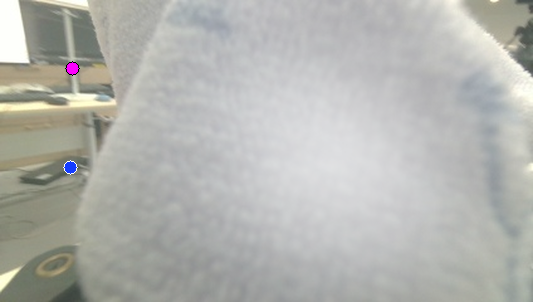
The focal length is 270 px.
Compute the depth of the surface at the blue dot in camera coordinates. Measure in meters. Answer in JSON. {"answer_m": 1.98}
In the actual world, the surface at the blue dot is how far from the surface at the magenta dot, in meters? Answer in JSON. {"answer_m": 0.83}
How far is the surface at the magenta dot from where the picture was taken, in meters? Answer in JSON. {"answer_m": 1.50}
